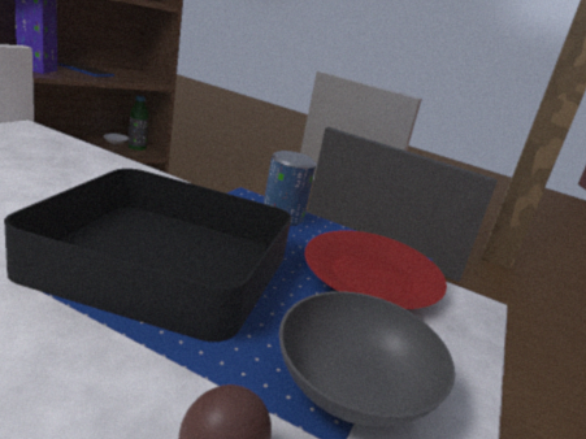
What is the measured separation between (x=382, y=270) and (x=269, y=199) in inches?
8.61

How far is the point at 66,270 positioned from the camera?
1.598 ft

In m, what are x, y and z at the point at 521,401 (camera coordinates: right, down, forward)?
(0.805, 0.645, 1.540)

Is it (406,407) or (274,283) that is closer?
(406,407)

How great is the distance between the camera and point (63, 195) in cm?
57.8

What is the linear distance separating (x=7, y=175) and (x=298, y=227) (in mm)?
456

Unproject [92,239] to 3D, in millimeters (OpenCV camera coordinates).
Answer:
(-257, 25, 611)

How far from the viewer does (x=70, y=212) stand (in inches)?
23.69

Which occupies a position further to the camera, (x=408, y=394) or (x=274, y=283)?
(x=274, y=283)

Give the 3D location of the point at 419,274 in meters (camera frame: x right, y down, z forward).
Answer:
(0.190, 0.083, 0.666)

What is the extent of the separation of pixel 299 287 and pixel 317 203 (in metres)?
1.906

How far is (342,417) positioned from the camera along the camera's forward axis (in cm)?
37.6

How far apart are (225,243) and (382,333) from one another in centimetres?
26.9

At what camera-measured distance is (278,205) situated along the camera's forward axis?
0.738 meters

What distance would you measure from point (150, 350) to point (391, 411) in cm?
23.8

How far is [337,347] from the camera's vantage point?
0.493 m

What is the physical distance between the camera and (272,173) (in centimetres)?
73.1

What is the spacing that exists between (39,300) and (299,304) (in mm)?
267

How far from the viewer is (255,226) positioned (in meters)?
0.673

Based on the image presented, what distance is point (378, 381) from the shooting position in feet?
1.503
